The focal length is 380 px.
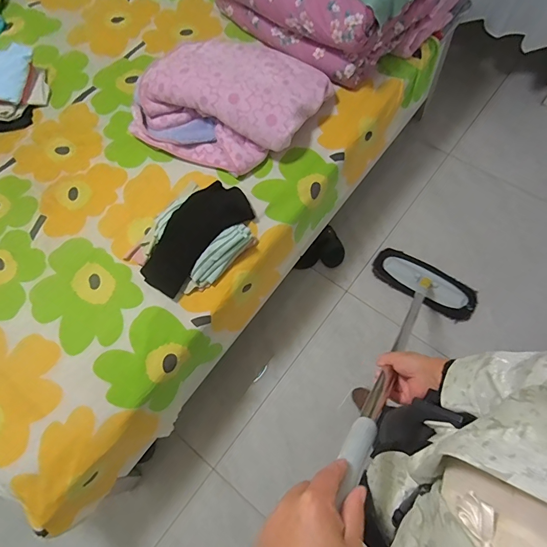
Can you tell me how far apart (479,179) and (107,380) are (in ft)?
5.374

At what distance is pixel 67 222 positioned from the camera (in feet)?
3.683

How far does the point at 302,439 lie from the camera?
1364mm

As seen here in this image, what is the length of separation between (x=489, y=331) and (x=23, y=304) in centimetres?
149.3

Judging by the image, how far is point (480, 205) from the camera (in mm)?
1659

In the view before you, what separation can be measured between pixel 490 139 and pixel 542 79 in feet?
0.976

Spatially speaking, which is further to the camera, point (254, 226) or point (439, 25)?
point (439, 25)

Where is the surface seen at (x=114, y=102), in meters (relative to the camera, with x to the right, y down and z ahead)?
(-0.550, -0.590, 1.326)

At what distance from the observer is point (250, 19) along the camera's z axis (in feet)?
4.347

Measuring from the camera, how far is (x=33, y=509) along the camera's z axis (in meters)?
0.865

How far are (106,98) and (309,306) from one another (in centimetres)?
105.0

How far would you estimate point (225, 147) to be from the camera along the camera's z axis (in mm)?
1105

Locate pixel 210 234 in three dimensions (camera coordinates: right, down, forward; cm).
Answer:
(-17.0, -10.6, 104.3)

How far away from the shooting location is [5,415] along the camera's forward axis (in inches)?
36.57

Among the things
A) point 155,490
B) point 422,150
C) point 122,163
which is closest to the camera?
point 122,163

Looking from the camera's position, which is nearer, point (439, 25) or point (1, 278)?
point (1, 278)

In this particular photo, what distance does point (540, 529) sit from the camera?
21.6cm

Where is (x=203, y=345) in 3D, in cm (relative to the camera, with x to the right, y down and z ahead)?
(-18.6, 19.3, 102.5)

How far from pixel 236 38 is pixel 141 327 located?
111.2 cm

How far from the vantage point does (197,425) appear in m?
1.355

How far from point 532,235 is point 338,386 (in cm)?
101.7

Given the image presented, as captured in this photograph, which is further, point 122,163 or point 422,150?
point 422,150

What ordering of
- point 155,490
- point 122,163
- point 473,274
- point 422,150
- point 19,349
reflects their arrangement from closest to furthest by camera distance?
point 19,349 → point 122,163 → point 155,490 → point 473,274 → point 422,150
